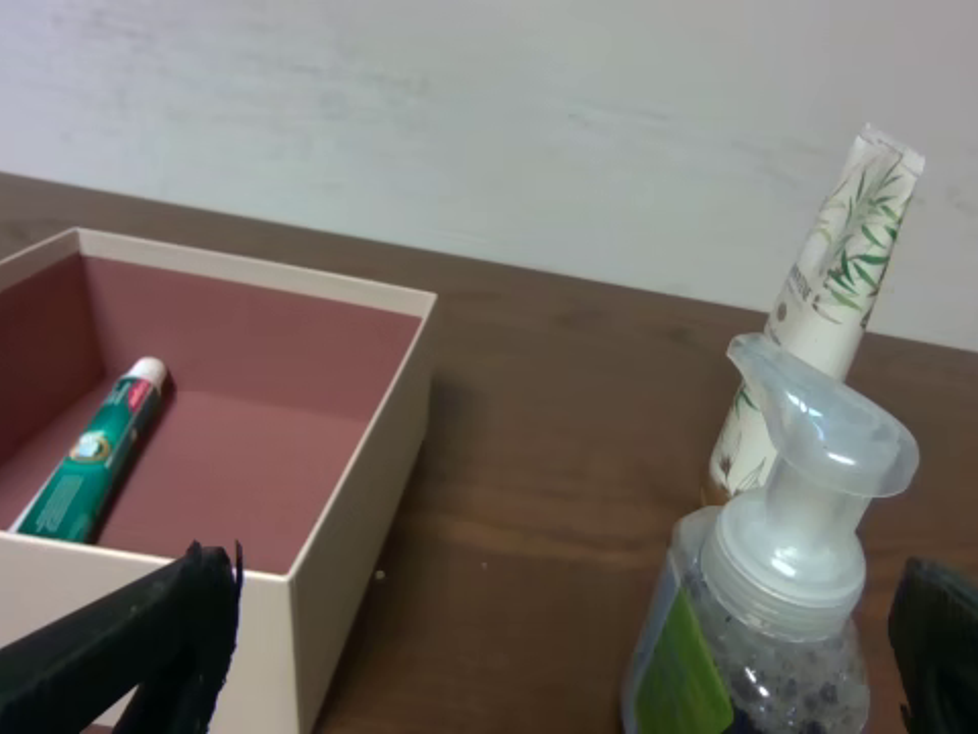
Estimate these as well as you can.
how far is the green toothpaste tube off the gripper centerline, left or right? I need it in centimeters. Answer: Left: 21.2 cm
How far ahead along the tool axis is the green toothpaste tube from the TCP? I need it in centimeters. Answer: 15.3 cm
